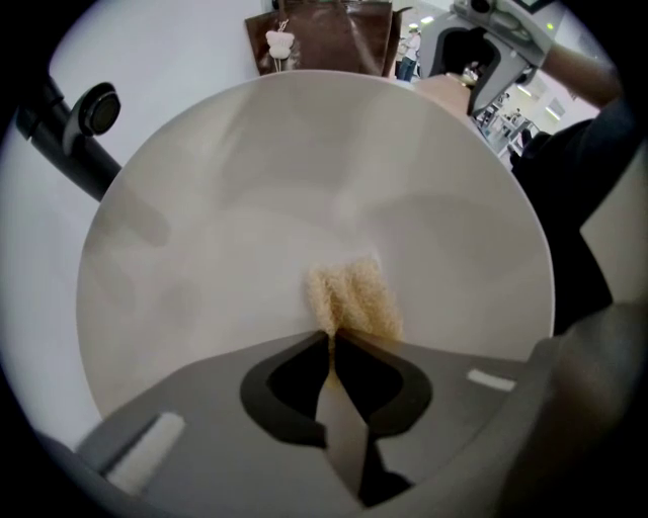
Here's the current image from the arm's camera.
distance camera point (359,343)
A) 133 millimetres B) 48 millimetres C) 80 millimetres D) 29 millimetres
C
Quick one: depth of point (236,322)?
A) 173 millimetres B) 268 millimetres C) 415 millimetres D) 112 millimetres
D
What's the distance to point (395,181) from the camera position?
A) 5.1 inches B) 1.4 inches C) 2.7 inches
A
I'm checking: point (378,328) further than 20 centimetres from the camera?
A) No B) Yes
A
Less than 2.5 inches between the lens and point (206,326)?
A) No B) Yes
A
